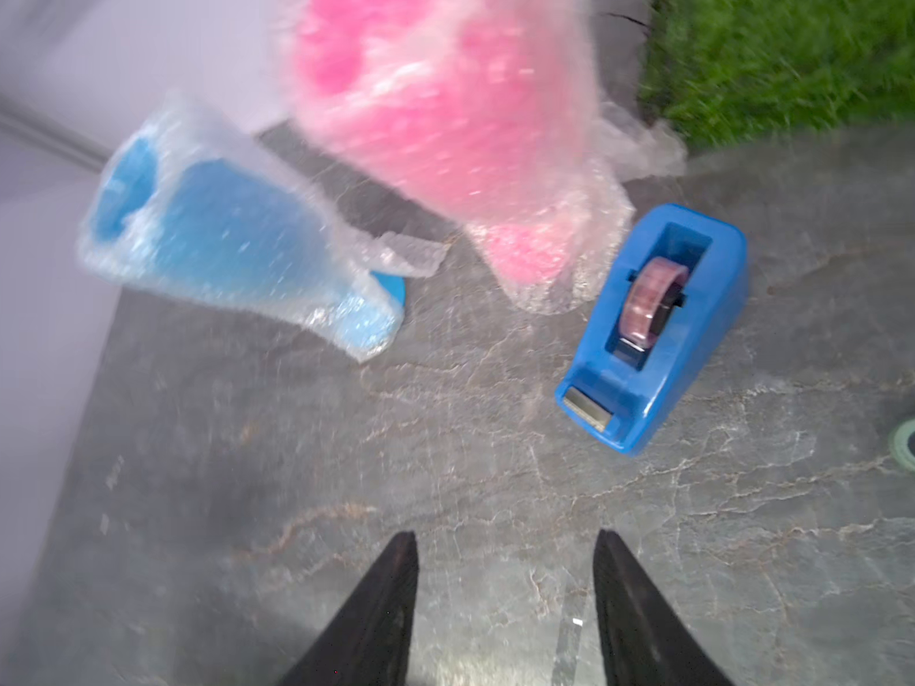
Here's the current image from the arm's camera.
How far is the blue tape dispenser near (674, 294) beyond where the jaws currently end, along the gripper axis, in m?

About 0.108 m

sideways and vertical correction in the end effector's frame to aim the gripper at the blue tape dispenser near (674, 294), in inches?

Right 3.1 in / up 0.9 in

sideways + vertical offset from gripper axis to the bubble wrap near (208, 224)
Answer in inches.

Left 5.7 in / up 1.9 in

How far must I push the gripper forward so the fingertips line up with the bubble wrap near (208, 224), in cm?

About 12.7 cm

